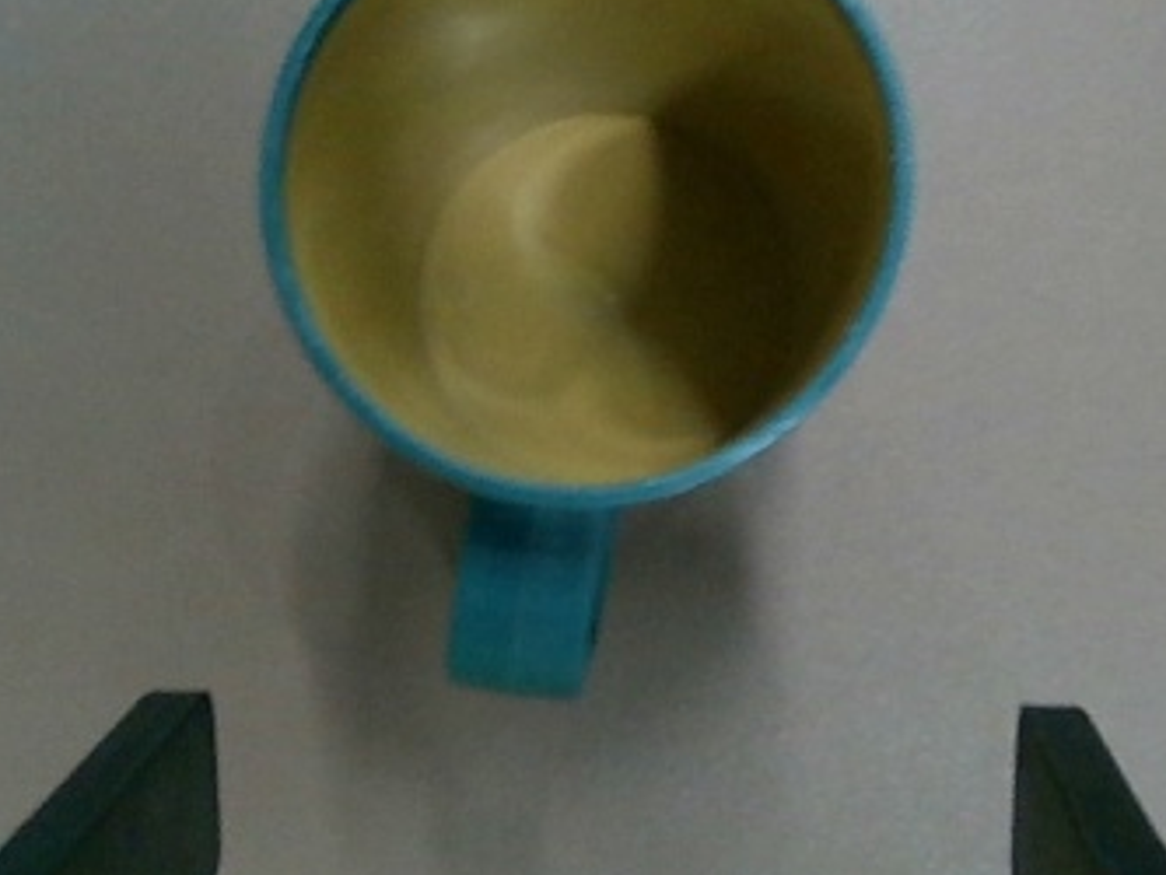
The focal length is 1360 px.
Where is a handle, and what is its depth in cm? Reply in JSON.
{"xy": [533, 565], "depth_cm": 17.2}
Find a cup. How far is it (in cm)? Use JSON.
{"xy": [590, 162], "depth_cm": 26.3}
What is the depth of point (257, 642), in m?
0.24
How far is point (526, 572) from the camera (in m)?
0.17
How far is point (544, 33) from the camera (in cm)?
22.5
